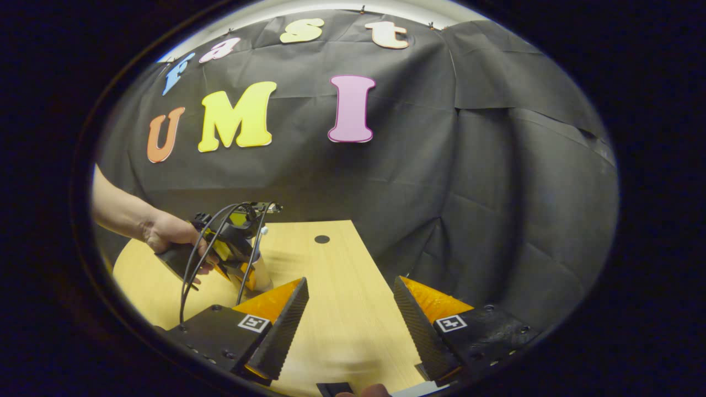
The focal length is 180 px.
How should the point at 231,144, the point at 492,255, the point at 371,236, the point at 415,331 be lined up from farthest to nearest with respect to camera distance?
the point at 371,236
the point at 231,144
the point at 492,255
the point at 415,331

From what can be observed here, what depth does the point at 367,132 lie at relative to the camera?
1.953 ft

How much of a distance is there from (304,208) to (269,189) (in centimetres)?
16.3

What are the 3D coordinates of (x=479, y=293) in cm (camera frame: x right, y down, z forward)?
(50.8, 41.5, 48.8)

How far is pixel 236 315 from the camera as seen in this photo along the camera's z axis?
6.2 cm

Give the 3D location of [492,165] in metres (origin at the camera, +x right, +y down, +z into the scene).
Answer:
(0.483, -0.152, 0.459)

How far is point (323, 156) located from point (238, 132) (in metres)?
0.373

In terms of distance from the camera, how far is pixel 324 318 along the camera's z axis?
30.6 cm

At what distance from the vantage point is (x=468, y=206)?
0.577m

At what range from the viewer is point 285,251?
20.25 inches

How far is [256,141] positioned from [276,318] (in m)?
0.675

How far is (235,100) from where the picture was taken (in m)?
0.471

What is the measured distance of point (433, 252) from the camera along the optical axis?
0.768 m

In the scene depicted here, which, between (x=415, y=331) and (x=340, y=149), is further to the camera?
(x=340, y=149)

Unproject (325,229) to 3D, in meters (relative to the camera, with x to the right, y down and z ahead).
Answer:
(-0.112, 0.112, 0.670)

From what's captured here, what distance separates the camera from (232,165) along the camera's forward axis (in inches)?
21.87

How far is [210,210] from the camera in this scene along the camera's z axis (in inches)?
22.49

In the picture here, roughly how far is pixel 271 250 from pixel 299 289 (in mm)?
457

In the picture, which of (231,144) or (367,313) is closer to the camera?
(367,313)

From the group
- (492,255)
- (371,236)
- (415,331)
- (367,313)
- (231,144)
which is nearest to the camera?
(415,331)

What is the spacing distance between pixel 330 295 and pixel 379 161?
0.541 metres

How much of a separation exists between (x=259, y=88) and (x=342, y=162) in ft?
1.664

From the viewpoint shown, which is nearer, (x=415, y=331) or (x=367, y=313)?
(x=415, y=331)
